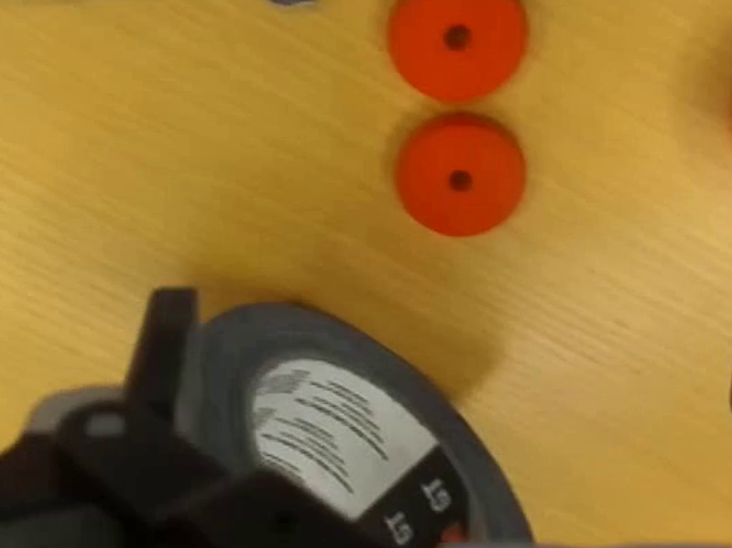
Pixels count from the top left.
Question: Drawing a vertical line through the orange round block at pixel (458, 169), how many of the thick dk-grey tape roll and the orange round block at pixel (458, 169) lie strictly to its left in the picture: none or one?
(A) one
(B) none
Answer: (A)

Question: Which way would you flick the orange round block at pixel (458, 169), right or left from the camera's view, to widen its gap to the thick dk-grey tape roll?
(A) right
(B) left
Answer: (A)

